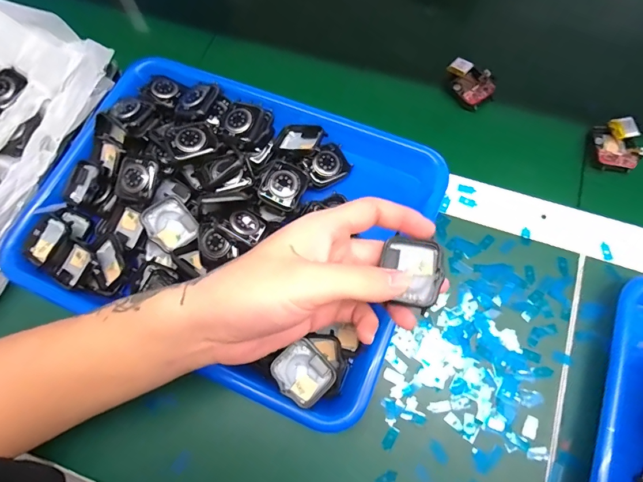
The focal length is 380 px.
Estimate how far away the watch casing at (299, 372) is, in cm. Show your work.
Endpoints: (282, 351), (323, 395)
Actual size ≈ 4.4 cm
Size in pixels = sqrt((323 - 282)^2 + (395 - 351)^2) = 60 px
Distance from the camera = focal length * actual size / size in pixels = 380 * 4.4 / 60 = 27.9 cm
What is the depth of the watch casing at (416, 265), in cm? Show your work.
Endpoints: (422, 239), (422, 314)
Actual size ≈ 4.7 cm
Size in pixels = 314 - 239 = 75 px
Distance from the camera = focal length * actual size / size in pixels = 380 * 4.7 / 75 = 23.8 cm
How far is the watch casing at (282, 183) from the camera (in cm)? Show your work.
Endpoints: (261, 174), (302, 195)
Actual size ≈ 4.0 cm
Size in pixels = sqrt((302 - 261)^2 + (195 - 174)^2) = 46 px
Distance from the camera = focal length * actual size / size in pixels = 380 * 4.0 / 46 = 33.0 cm
